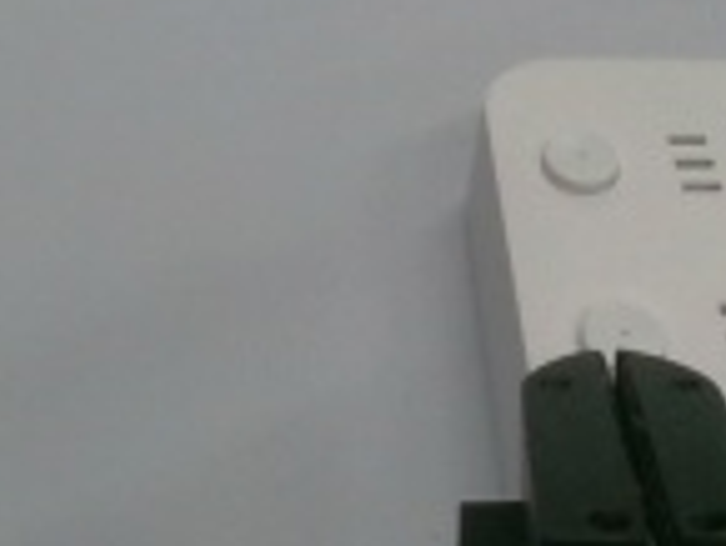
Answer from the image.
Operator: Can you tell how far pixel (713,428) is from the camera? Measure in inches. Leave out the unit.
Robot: 4
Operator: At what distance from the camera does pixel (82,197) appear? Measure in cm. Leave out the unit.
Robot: 24
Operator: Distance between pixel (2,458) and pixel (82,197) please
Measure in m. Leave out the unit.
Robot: 0.06
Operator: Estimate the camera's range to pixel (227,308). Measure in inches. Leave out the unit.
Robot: 9
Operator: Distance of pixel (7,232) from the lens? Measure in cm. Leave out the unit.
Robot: 24
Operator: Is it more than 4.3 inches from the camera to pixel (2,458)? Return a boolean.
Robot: True
